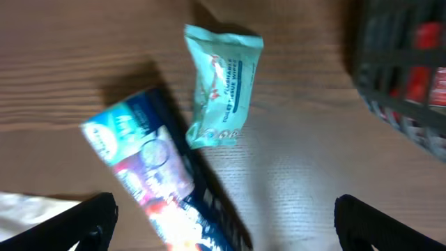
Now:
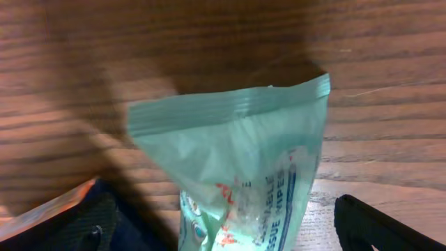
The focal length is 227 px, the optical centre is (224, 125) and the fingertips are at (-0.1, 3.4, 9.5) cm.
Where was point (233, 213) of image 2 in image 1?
[216, 73]
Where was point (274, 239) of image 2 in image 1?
[233, 92]
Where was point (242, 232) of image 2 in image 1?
[219, 86]
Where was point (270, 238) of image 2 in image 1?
[231, 90]
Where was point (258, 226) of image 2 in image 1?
[225, 80]
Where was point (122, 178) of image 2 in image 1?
[166, 89]
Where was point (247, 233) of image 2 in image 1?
[221, 86]
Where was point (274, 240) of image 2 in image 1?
[233, 92]
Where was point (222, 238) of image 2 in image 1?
[212, 94]
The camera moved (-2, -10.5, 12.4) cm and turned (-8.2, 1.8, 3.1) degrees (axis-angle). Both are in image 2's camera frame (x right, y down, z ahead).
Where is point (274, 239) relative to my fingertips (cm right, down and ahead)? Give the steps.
Same point in image 1: (233, 92)
Lens distortion: small
Without the rotation = (233, 92) rotated by (8.2, -1.8, -3.1) degrees = (223, 58)
Parallax in y = 58 - 239 = -181 px
Pixels from centre = 58 - 125 = -67 px
Depth = (focal length * move down - pixels from centre * move ahead) / parallax = (227 * (-10.5) - (-67) * 12.4) / (-181) = (-2383.5 - (-830.8)) / (-181) = -1552.7 / (-181) = 8.6 cm
Right of the camera = (x - centre x) * depth / focal length = (274 - 224) * 8.6 / 227 = 1.9 cm
Down from the camera = (y - centre y) * depth / focal length = (239 - 125) * 8.6 / 227 = 4.3 cm
Offset = (right, down, depth) - fingertips = (1.9, 4.3, 8.6) - (-0.1, 3.4, 9.5) = (2.0, 0.9, -0.9) cm
Would closing now pinch that exact spot? maybe
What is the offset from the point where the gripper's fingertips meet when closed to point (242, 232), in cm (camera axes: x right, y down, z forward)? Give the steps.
Same point in image 1: (219, 86)
Lens distortion: small
Without the rotation = (219, 86) rotated by (8.2, -1.8, -3.1) degrees = (208, 52)
Parallax in y = 52 - 232 = -180 px
Pixels from centre = 52 - 125 = -73 px
Depth = (focal length * move down - pixels from centre * move ahead) / parallax = (227 * (-10.5) - (-73) * 12.4) / (-180) = (-2383.5 - (-905.2)) / (-180) = -1478.3 / (-180) = 8.2 cm
Right of the camera = (x - centre x) * depth / focal length = (242 - 224) * 8.2 / 227 = 0.7 cm
Down from the camera = (y - centre y) * depth / focal length = (232 - 125) * 8.2 / 227 = 3.9 cm
Offset = (right, down, depth) - fingertips = (0.7, 3.9, 8.2) - (-0.1, 3.4, 9.5) = (0.8, 0.5, -1.3) cm
Would closing now pinch that exact spot? yes
